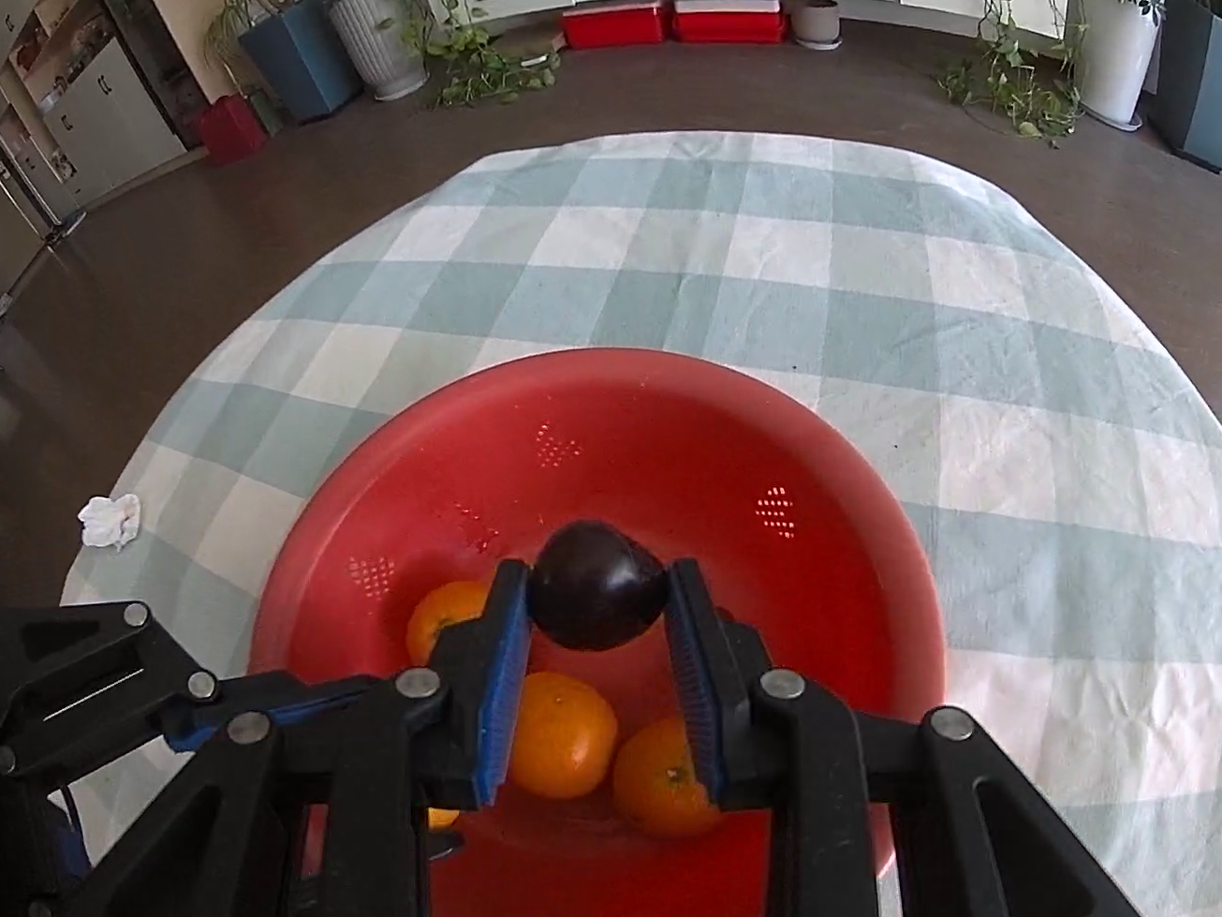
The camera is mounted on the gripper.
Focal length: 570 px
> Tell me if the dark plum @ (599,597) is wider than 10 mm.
Yes.
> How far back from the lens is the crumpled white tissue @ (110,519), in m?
It's 0.251 m away.
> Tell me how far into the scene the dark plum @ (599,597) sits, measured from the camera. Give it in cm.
It's about 10.6 cm away.
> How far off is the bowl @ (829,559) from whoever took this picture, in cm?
Its depth is about 14.9 cm.
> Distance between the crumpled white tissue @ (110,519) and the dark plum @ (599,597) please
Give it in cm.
Approximately 33.0 cm.
